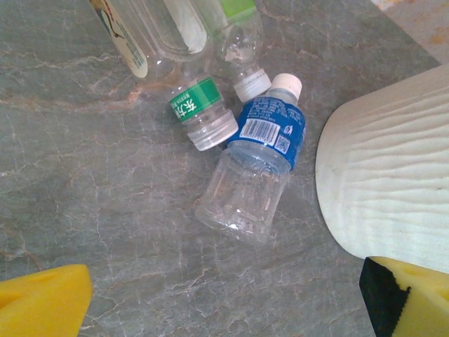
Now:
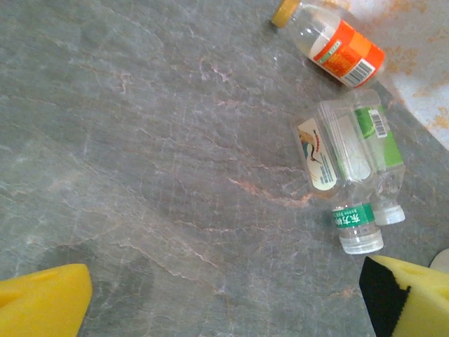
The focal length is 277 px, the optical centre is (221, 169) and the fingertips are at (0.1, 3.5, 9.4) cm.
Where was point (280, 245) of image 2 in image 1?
[106, 167]
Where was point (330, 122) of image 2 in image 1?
out of view
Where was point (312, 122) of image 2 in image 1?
out of view
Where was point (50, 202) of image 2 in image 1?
out of view
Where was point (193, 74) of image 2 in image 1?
out of view
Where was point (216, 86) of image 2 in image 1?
out of view
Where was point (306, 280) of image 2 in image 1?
[155, 196]
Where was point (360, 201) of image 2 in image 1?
[195, 79]
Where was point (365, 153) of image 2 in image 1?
[194, 6]
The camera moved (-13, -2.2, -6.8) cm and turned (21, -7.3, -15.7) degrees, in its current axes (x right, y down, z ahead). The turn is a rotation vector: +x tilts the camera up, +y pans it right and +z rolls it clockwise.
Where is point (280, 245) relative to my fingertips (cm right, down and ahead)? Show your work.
Match in image 1: (106, 167)
Lens distortion: small
Corrected for the turn = (106, 167) rotated by (-21, 7.3, 15.7) degrees = (132, 242)
Shift in x = 132 - 280 = -148 px
Pixels from centre = 132 - 221 = -89 px
Depth = (focal length · move right - pixels from centre · move ahead) / shift = (277 · (-13) - (-89) · (-6.8)) / (-148) = (-3601 - 605.2) / (-148) = -4206.2 / (-148) = 28.4 cm
Right of the camera = (x - centre x) · depth / focal length = (280 - 221) · 28.4 / 277 = 6.0 cm
Down from the camera = (y - centre y) · depth / focal length = (245 - 169) · 28.4 / 277 = 7.8 cm
From the fingertips = (right, down, depth) - fingertips = (6.0, 7.8, 28.4) - (0.1, 3.5, 9.4) = (5.9, 4.3, 19.0) cm
Between the fingers? no
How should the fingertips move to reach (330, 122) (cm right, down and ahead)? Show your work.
Match in image 1: out of view, so can't triangulate
Depth by eye ≈ 28.4 cm
Right of the camera = (x - centre x) · depth / focal length = (330 - 221) · 28.4 / 277 = 11.2 cm
Down from the camera = (y - centre y) · depth / focal length = (122 - 169) · 28.4 / 277 = -4.8 cm
From the fingertips = (right, down, depth) - fingertips = (11.2, -4.8, 28.4) - (0.1, 3.5, 9.4) = (11.1, -8.3, 19.0) cm
Between the fingers? no
